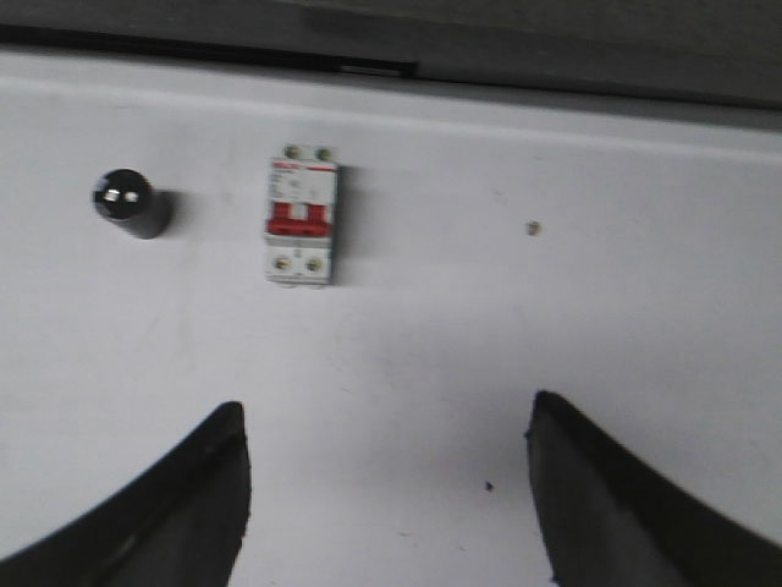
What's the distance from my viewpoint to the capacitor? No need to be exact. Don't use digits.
Thirty-two centimetres.
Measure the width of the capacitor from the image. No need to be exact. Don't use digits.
Three centimetres.
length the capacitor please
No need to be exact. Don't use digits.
Five centimetres.
